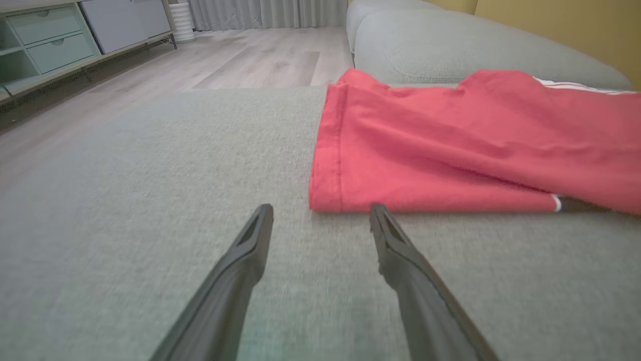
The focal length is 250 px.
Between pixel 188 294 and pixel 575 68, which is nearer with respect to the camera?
pixel 188 294

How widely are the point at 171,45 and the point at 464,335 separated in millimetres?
3312

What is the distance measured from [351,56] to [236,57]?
931 mm

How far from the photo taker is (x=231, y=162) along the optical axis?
19.9cm

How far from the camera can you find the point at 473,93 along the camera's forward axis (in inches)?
10.45

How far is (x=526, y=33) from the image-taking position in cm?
72.2

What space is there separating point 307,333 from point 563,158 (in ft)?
0.680

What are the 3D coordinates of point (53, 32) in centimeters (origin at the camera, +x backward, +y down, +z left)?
(-127.4, -90.9, 151.5)

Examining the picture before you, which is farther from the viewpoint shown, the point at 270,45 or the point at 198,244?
the point at 270,45

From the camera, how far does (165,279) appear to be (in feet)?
0.422

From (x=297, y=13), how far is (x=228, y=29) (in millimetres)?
931

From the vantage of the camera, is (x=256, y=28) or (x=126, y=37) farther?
(x=256, y=28)

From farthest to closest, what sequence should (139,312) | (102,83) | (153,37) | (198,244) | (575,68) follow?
(153,37) > (102,83) > (575,68) > (198,244) > (139,312)

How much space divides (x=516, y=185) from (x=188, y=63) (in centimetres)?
233.3

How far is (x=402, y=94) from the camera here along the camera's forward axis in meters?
0.273

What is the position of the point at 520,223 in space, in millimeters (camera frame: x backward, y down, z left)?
(-140, 18, -116)

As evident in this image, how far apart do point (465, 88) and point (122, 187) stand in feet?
1.145

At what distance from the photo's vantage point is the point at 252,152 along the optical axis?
0.208 meters

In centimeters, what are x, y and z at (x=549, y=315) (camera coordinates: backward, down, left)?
(-10.7, 5.6, -10.4)

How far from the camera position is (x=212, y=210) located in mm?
161

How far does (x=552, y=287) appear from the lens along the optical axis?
4.49 inches

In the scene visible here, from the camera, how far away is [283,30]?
297.1 centimetres

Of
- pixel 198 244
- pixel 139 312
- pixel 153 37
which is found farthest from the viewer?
pixel 153 37
